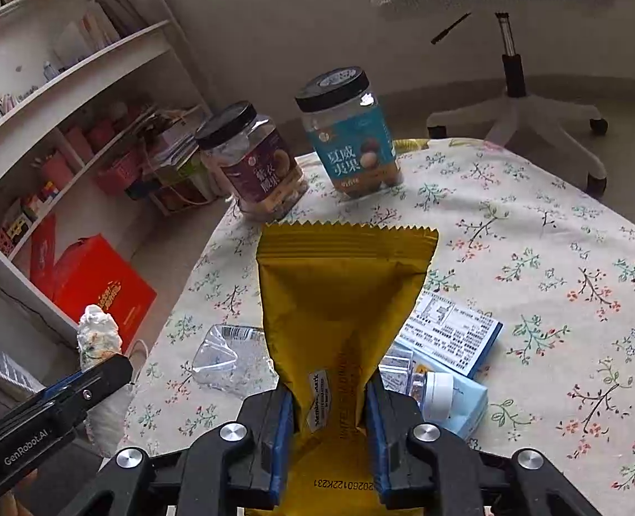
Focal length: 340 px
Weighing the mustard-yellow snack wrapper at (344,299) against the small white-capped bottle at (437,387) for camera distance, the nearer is the mustard-yellow snack wrapper.
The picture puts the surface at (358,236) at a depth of 97 millimetres.
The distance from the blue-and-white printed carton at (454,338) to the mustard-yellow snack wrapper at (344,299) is 185 millimetres.
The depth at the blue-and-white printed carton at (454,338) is 249 millimetres.
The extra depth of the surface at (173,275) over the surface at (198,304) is 628 millimetres.
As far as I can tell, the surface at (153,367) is 394 millimetres from the camera.
